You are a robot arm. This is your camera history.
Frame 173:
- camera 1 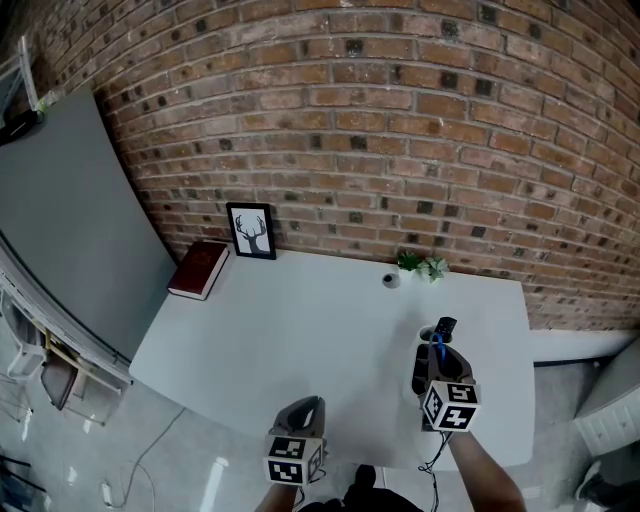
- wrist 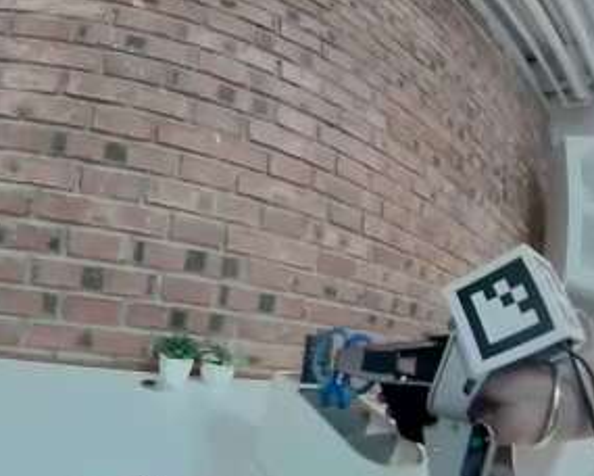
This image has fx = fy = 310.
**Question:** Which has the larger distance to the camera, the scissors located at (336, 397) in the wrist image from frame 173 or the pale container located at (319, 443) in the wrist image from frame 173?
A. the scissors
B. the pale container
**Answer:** A

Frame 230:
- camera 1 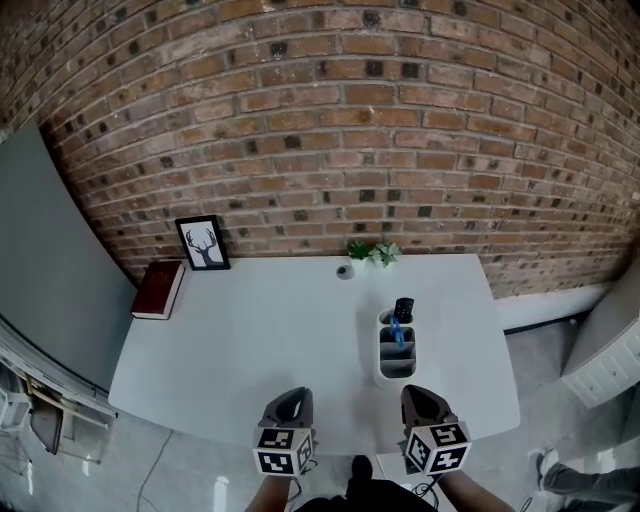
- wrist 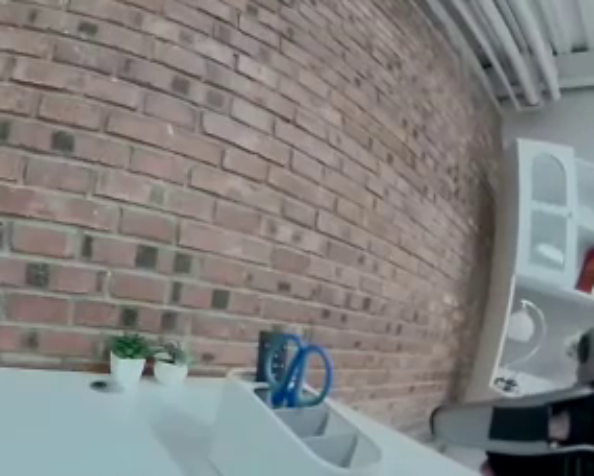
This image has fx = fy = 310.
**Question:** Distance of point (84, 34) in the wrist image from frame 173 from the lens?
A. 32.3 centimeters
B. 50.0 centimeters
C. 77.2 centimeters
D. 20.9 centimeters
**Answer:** B

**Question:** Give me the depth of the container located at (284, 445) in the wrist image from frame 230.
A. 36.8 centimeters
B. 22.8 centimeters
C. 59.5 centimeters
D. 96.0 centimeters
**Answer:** B

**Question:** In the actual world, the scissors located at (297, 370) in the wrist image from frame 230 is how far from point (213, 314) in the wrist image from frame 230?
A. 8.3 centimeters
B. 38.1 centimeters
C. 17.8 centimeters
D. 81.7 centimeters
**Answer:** B

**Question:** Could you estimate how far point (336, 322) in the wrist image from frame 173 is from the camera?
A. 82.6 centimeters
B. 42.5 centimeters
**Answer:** A

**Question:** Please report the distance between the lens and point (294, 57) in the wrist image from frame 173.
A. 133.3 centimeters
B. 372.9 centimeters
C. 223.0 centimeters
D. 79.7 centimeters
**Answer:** D

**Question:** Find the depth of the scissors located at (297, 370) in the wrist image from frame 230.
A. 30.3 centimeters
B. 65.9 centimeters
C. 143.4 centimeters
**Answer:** A

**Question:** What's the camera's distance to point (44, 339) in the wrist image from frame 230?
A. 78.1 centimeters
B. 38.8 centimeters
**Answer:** B

